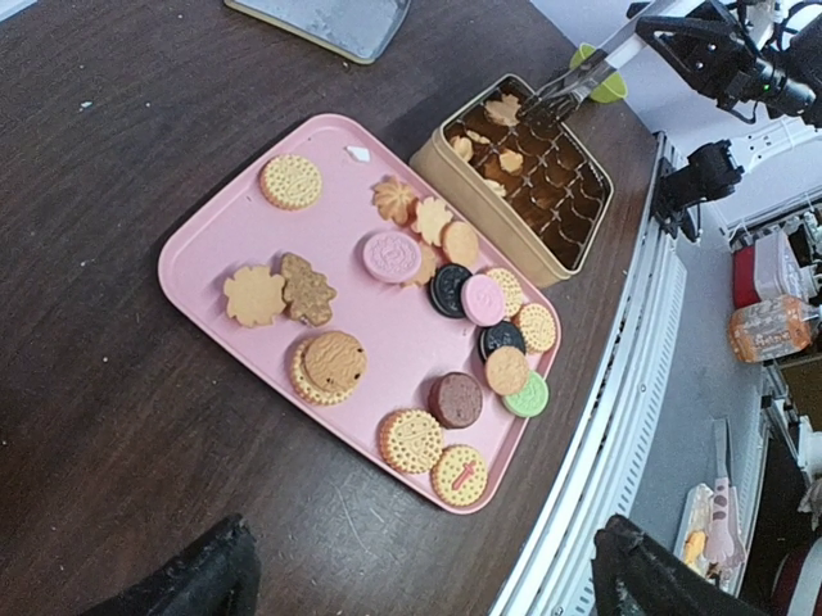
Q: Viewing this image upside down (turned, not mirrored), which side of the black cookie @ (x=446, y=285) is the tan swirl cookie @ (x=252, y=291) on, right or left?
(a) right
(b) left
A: a
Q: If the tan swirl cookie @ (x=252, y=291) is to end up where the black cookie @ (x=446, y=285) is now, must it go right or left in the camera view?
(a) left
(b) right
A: b
